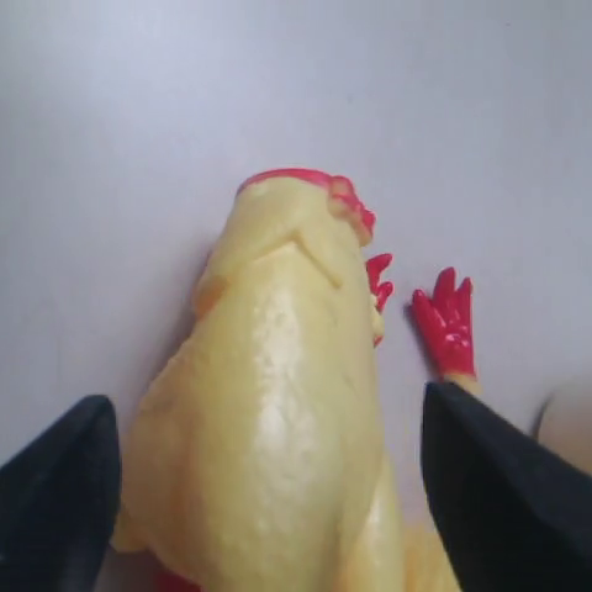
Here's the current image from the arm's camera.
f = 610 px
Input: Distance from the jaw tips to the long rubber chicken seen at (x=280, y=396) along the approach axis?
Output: 0.4 inches
